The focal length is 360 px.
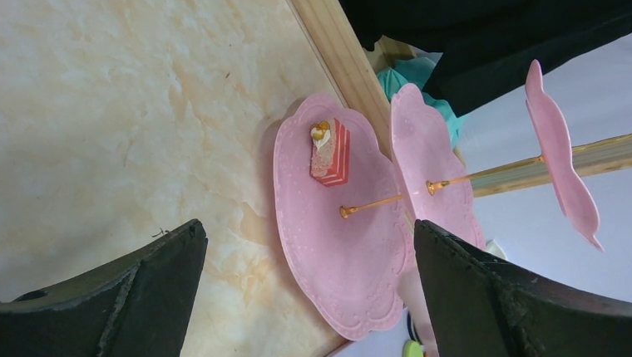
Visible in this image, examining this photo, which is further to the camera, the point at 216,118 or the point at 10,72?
the point at 216,118

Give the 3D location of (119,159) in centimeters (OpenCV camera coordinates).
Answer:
(-12.2, -1.2, 21.9)

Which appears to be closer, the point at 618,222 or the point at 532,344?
the point at 532,344

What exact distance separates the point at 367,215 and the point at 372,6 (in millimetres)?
271

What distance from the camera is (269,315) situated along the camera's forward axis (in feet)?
0.944

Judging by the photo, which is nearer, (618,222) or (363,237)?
(363,237)

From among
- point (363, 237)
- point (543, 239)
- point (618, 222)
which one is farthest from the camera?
point (543, 239)

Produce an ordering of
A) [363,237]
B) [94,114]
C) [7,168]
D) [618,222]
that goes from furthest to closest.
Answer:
[618,222]
[363,237]
[94,114]
[7,168]

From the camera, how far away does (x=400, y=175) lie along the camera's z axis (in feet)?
0.857

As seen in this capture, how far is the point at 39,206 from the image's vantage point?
0.180m

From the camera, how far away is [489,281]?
0.267ft

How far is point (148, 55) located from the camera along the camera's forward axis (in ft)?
0.830

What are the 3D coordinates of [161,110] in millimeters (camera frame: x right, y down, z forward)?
(-110, -49, 251)

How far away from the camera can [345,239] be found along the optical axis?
1.289 ft

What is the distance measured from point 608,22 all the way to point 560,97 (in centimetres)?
31.7

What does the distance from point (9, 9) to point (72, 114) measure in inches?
2.47

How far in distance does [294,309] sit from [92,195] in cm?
18.7

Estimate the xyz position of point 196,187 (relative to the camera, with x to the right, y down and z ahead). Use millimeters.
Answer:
(-87, 6, 261)

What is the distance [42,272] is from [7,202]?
38 mm

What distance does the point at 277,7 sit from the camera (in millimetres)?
401

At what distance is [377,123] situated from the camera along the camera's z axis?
0.471 meters

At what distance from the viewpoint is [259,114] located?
1.102ft

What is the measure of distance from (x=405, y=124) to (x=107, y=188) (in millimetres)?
245
